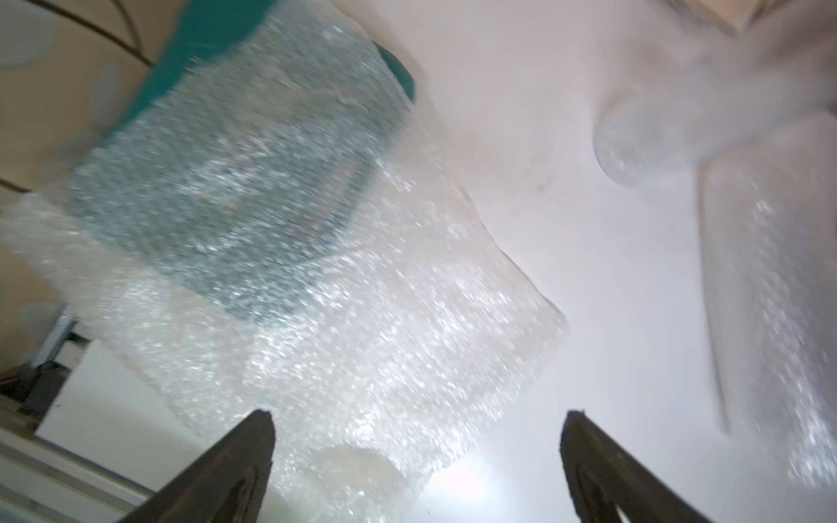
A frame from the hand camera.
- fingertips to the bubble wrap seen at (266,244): 8 in
